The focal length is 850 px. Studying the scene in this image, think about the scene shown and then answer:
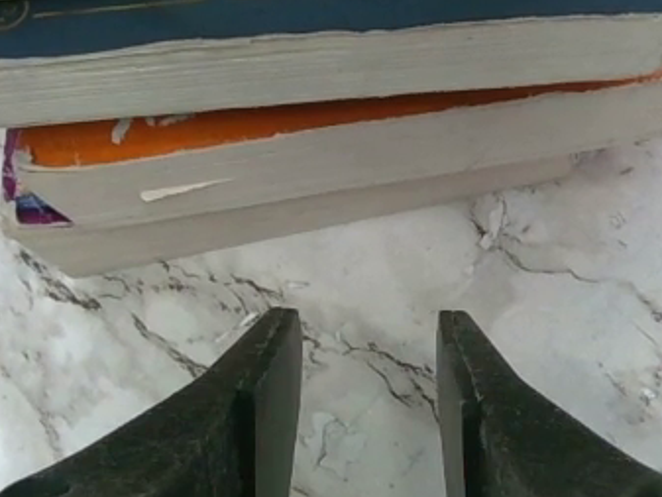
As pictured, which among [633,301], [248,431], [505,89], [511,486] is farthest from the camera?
[633,301]

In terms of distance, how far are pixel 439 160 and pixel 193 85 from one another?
0.054 metres

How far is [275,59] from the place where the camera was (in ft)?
0.449

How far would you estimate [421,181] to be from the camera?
0.191 metres

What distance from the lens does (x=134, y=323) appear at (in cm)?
21.5

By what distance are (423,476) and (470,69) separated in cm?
9.1

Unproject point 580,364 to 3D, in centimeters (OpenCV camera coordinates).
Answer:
(5.4, 2.5, 18.2)

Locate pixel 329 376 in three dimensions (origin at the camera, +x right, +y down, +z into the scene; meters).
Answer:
(0.000, 0.029, 0.197)

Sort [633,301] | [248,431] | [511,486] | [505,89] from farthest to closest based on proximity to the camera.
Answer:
[633,301]
[505,89]
[248,431]
[511,486]

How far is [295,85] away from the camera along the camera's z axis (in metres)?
0.143

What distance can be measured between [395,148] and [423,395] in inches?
2.24

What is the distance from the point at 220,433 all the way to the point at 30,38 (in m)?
0.084

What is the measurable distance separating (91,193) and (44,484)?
110 millimetres

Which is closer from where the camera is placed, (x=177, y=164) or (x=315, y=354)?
(x=177, y=164)

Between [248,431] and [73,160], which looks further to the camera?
[73,160]

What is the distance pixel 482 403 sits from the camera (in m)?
0.097

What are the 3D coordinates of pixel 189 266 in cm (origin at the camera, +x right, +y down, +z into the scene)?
(-3.5, 0.4, 21.6)

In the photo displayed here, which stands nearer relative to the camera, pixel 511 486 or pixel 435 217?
pixel 511 486

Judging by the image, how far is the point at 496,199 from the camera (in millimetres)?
201

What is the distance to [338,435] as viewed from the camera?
191mm

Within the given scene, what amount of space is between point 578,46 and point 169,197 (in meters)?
0.091

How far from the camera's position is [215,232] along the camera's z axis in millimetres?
205

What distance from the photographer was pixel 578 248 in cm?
19.1
